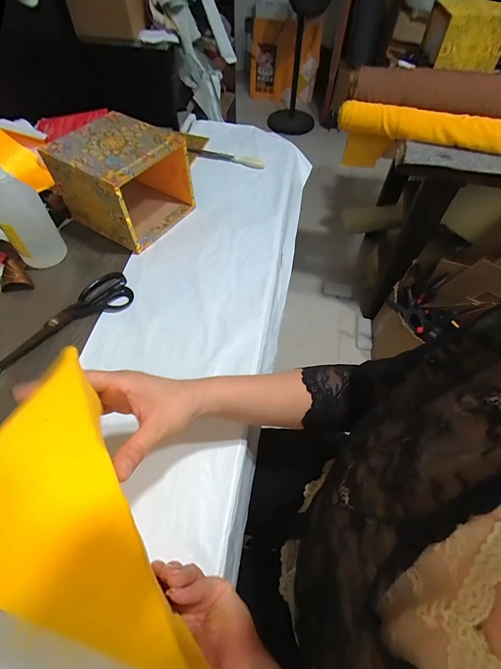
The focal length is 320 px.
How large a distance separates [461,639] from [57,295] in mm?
637

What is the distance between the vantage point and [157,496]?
15.44 inches

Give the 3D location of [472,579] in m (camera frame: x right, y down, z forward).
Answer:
(0.123, 0.136, 0.180)

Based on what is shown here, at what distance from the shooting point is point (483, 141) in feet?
2.515

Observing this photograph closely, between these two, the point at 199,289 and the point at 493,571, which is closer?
the point at 493,571

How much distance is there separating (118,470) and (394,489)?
0.690 feet

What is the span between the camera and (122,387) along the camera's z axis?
29.7 cm

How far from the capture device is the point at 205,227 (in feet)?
2.199

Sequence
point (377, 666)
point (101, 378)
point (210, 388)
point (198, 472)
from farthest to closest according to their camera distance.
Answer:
point (198, 472), point (210, 388), point (101, 378), point (377, 666)

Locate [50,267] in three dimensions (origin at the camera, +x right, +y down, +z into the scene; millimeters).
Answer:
(-366, -122, 595)

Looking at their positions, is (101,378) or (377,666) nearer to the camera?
(377,666)

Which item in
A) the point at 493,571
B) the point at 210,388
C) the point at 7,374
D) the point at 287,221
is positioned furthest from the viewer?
the point at 287,221

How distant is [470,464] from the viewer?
8.22 inches

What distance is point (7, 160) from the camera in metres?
0.714

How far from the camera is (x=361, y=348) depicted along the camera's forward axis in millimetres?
1350

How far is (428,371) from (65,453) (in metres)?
0.274

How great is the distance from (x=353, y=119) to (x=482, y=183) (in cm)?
37.1

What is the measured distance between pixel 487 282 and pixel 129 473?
1.210m

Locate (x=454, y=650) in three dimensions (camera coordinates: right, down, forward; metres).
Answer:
(0.110, 0.170, 0.175)

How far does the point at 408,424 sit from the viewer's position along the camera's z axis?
268mm

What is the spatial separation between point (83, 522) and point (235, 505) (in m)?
0.254

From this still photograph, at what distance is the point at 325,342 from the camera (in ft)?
4.503

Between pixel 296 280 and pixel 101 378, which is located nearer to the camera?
pixel 101 378
